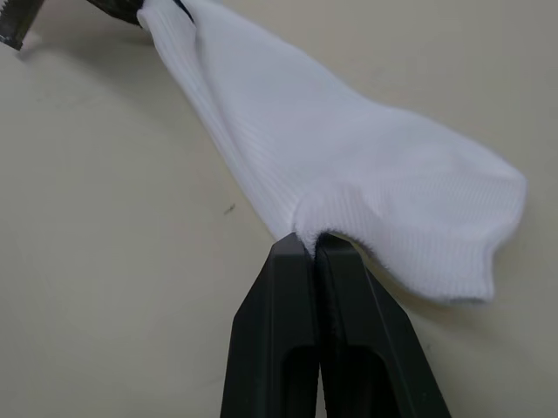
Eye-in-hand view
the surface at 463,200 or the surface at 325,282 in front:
the surface at 325,282
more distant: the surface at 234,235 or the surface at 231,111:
the surface at 231,111
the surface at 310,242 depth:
0.08 m
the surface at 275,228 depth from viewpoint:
0.11 m
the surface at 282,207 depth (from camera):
0.11 m
